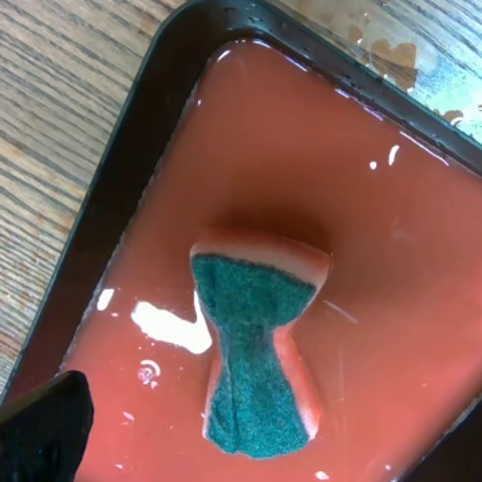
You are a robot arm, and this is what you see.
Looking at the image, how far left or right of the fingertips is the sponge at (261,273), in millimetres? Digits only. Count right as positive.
-14
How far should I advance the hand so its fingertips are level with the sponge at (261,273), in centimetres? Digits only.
6.7
